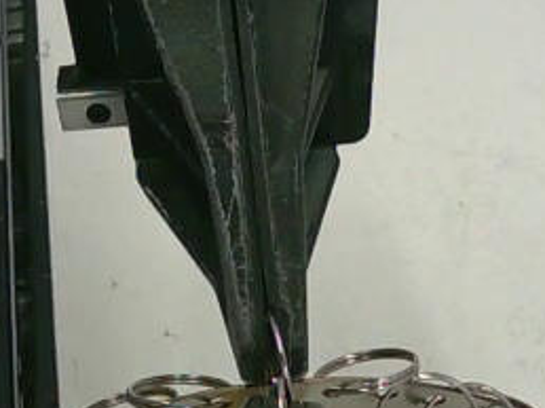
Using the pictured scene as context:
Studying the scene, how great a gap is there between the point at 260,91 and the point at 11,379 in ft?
1.172

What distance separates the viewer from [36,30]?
2.171ft

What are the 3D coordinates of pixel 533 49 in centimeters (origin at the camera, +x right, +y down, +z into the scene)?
(20.3, -11.8, 66.0)

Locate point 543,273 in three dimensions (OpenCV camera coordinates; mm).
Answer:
(172, 44, 520)

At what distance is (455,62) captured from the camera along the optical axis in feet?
2.129

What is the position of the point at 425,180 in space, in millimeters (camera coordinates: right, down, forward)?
(104, -15, 570)

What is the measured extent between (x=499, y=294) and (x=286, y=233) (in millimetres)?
385

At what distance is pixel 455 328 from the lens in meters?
0.492

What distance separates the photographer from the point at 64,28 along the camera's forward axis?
0.664 metres

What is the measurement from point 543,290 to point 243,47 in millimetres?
402

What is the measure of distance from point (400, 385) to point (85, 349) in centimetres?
34.2

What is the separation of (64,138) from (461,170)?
27.4 centimetres

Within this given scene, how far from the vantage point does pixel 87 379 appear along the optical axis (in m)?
0.465

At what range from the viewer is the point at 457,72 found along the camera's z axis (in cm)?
64.2

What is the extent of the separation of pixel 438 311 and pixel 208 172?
369 millimetres

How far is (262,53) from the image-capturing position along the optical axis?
0.520 feet

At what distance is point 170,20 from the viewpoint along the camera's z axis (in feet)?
0.519

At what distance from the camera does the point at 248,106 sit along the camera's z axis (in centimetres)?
15.8
